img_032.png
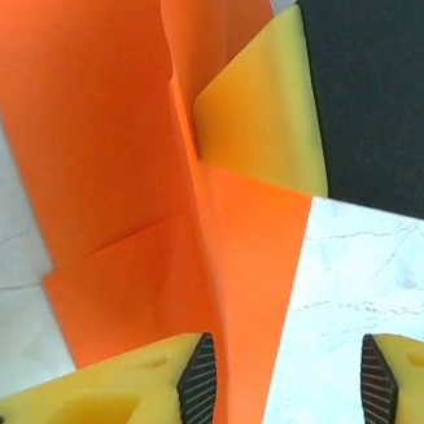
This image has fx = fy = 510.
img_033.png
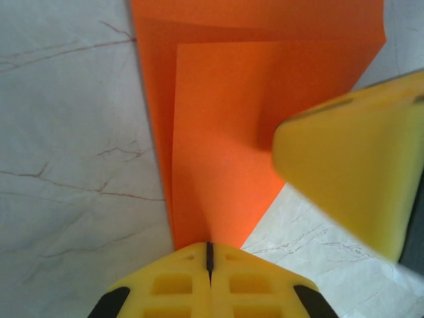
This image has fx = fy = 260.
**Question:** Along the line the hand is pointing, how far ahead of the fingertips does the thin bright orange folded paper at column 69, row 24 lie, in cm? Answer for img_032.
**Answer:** 5.9 cm ahead.

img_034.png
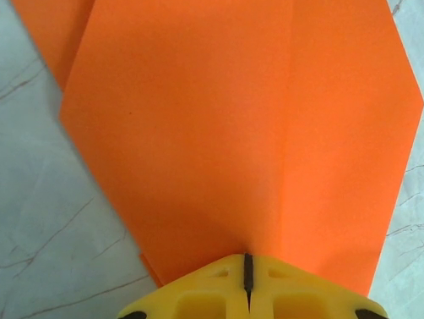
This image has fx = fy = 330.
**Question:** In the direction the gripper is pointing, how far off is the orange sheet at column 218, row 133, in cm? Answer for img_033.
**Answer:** About 0.9 cm.

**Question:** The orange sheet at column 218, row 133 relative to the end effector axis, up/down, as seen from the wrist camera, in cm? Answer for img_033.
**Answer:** 4.4 cm up.

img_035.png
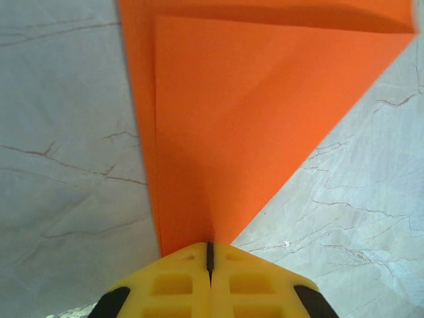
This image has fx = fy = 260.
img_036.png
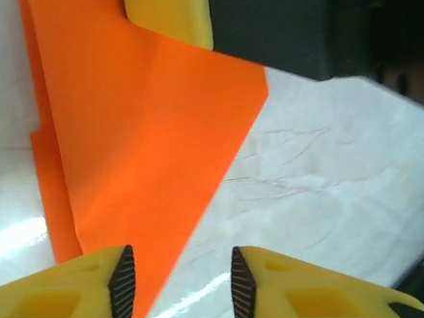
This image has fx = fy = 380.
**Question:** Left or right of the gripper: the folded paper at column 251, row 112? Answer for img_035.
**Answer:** Pretty sure it's right.

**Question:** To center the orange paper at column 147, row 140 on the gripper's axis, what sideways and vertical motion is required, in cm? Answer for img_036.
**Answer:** 1.3 cm to the left and 0.1 cm up should do it.

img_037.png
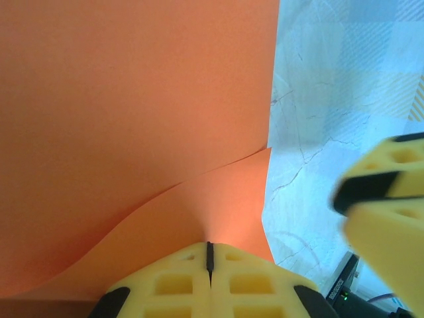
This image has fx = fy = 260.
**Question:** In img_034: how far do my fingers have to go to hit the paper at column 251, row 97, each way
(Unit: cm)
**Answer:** Head 0.1 cm to the right, 4.7 cm up and 1.5 cm forward.

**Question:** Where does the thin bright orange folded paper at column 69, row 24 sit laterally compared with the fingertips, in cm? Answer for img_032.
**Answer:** Approximately 5.3 cm to the left.

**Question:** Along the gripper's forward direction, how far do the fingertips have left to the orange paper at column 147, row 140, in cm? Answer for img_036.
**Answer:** The orange paper at column 147, row 140: 6.1 cm.

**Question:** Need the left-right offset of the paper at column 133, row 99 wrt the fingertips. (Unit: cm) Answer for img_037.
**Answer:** Approximately 1.7 cm to the left.

